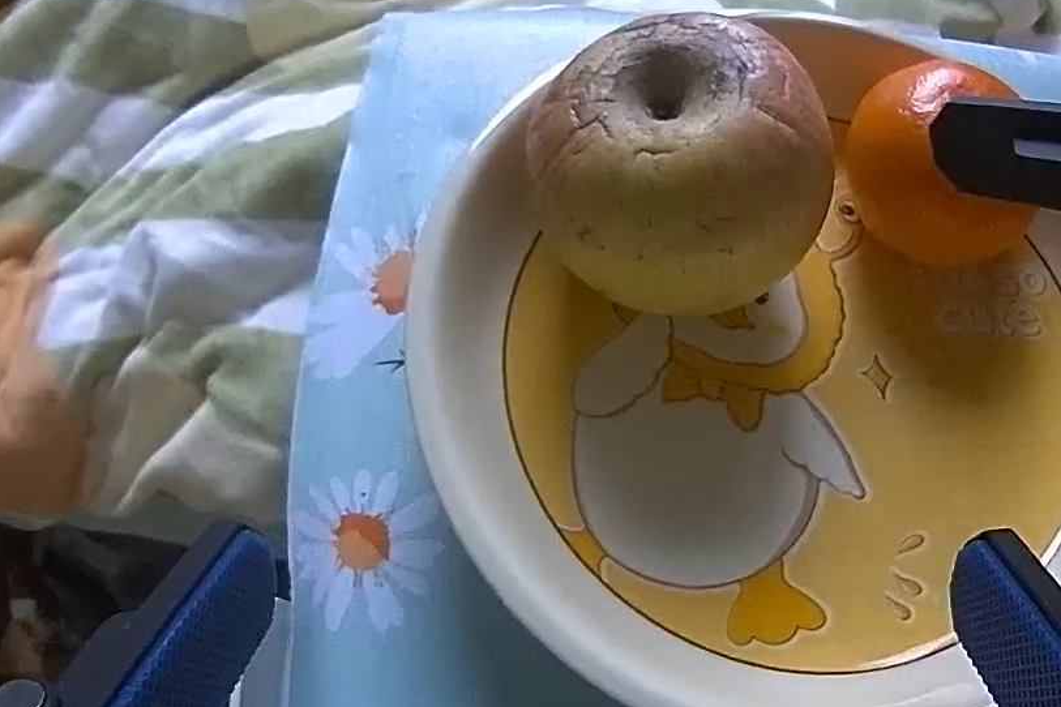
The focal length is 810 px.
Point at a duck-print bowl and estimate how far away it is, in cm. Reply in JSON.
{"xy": [735, 511], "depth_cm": 18.2}
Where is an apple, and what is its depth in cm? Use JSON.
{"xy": [676, 140], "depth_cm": 15.8}
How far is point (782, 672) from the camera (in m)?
0.160
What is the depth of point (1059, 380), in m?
0.201
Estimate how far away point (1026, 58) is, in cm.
28.1
